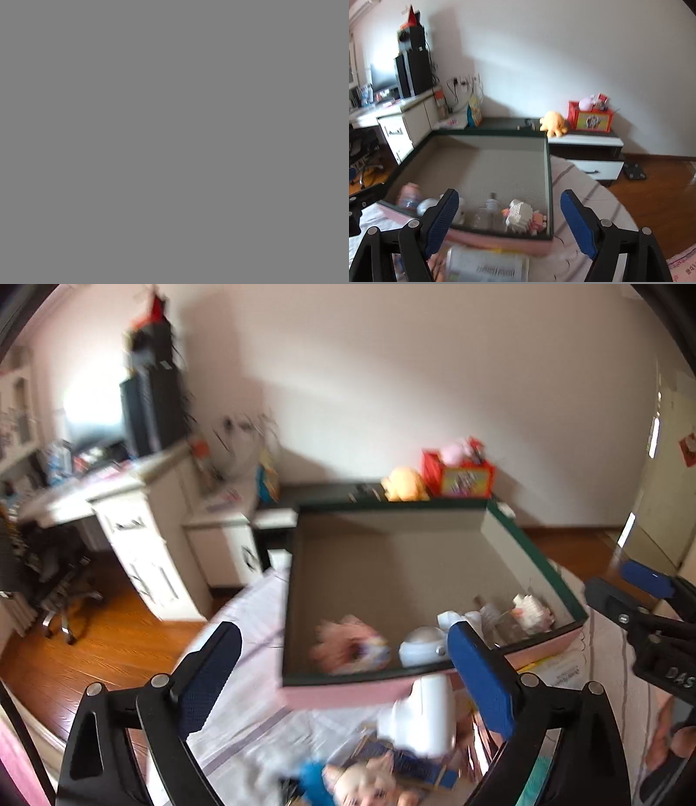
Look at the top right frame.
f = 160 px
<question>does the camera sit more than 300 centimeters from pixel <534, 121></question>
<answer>no</answer>
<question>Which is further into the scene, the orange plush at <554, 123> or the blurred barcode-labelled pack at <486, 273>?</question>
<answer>My answer is the orange plush.</answer>
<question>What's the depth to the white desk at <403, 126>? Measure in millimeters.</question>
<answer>It's roughly 831 millimeters from the lens.</answer>
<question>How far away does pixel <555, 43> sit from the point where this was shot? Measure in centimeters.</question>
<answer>That's 103 centimeters.</answer>
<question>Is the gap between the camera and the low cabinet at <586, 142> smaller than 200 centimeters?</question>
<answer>yes</answer>
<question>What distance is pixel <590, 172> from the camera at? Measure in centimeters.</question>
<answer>The camera is 110 centimeters from pixel <590, 172>.</answer>
